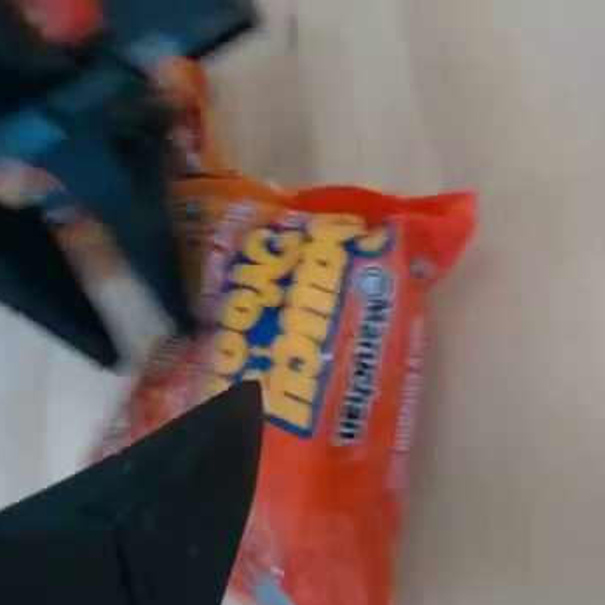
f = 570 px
Q: Vertically, in the tool's frame, how far is it from the tool tip's line to the pack @ (297,438)?
A: down 3 cm
B: up 3 cm
A: A
Q: What is the lateral distance, with direction, from the gripper tips to the pack @ (297,438)?
A: right 3 cm
B: left 3 cm
A: B
Q: how far ahead of the gripper tips is the pack @ (297,438) along its axis
A: 2 cm
B: 3 cm
A: B
